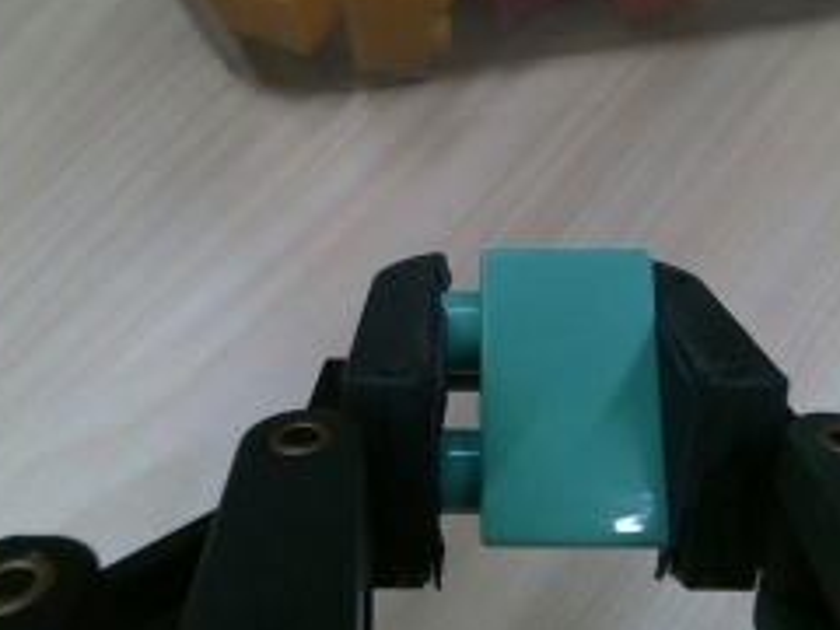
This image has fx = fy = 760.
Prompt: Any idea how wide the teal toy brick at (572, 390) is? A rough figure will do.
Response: 0.02m.

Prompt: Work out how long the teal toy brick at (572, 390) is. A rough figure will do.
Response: 0.03m.

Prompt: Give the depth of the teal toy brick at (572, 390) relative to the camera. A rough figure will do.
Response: 0.09m.

